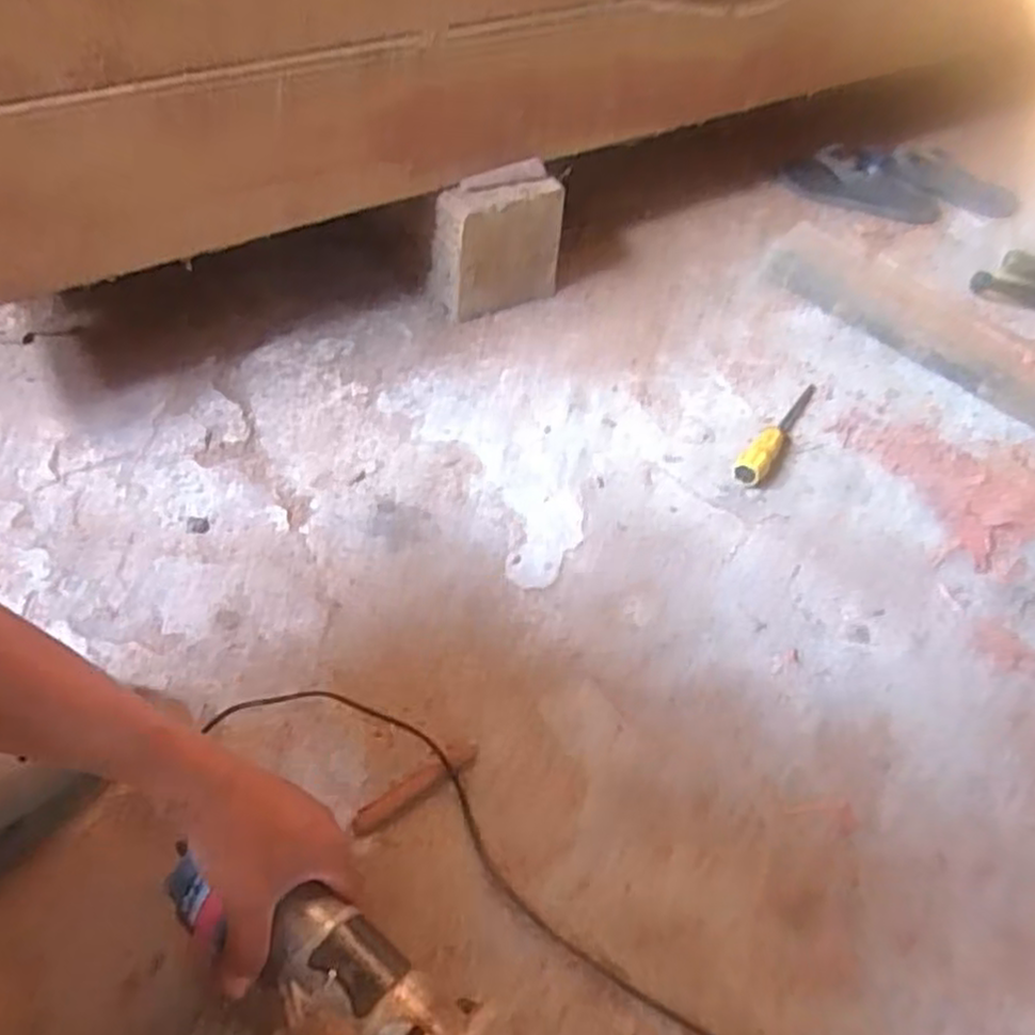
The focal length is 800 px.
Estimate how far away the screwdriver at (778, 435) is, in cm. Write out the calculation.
Edges: (815, 385), (740, 483)
True size across the line of sight ≈ 13.6 cm
Size in pixels = √((815 − 740)² + (483 − 385)²) = 123 px
Depth = focal length × true size ÷ size in pixels = 800 × 13.6 ÷ 123 = 88.5 cm
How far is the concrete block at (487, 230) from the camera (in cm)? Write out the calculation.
Edges: (499, 168), (499, 311)
True size across the line of sight ≈ 17.5 cm
Size in pixels = 311 − 168 = 143 px
Depth = focal length × true size ÷ size in pixels = 800 × 17.5 ÷ 143 = 97.9 cm
